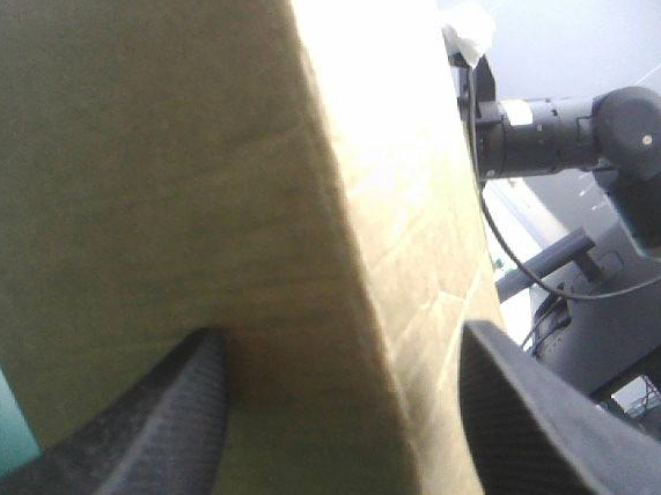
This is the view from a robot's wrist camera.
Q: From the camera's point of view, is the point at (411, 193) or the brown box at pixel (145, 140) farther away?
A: the point at (411, 193)
